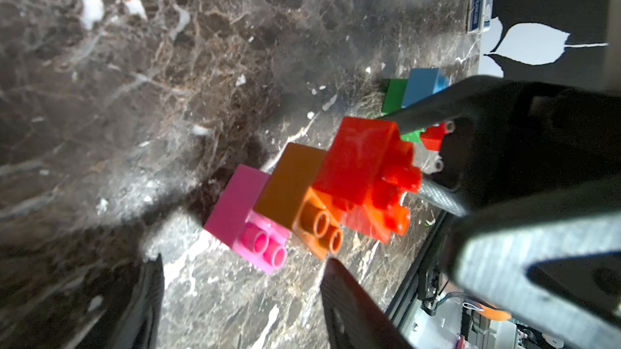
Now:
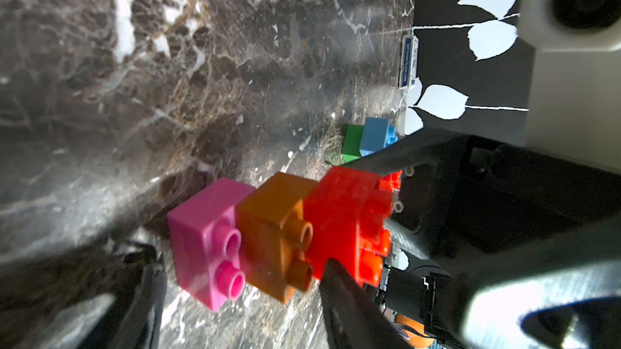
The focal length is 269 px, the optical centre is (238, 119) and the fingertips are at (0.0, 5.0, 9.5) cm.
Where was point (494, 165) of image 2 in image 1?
[555, 114]
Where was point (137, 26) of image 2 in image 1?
out of view
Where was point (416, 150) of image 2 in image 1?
[451, 102]
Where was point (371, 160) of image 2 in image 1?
[396, 117]
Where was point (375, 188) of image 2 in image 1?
[391, 144]
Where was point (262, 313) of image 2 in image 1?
[286, 274]
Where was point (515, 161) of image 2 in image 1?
[580, 107]
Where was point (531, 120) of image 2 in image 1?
[612, 58]
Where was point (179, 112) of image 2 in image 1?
[164, 75]
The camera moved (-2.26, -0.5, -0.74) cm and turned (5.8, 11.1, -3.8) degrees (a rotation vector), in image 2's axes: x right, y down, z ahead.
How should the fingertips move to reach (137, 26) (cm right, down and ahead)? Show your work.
Match in image 1: out of view, so can't triangulate
Estimated depth ≈ 8.3 cm
Right of the camera ≈ -3.1 cm
Down from the camera ≈ -2.7 cm
From the fingertips = (right, down, depth) - fingertips = (-3.1, -2.7, 8.3) - (0.0, 5.0, 9.5) = (-3.1, -7.7, -1.2) cm
If I closed now, would that point be between the fingertips? no
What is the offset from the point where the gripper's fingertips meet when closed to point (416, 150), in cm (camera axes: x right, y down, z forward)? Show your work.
Match in image 1: (451, 102)
Lens distortion: small
Corrected for the turn = (451, 102) rotated by (-5.8, -11.1, 3.8) degrees = (377, 141)
Shift in x = 377 - 416 = -39 px
Pixels from centre = 377 - 238 = 139 px
Depth = (focal length · move right - pixels from centre · move ahead) / shift = (269 · (-2.26) - 139 · (-0.74)) / (-39) = (-607.94 - (-102.86)) / (-39) = -505.08 / (-39) = 13.0 cm
Right of the camera = (x - centre x) · depth / focal length = (416 - 238) · 13.0 / 269 = 8.6 cm
Down from the camera = (y - centre y) · depth / focal length = (150 - 119) · 13.0 / 269 = 1.5 cm
From the fingertips = (right, down, depth) - fingertips = (8.6, 1.5, 13.0) - (0.0, 5.0, 9.5) = (8.6, -3.5, 3.5) cm
If I closed now, would that point be between the fingertips? no
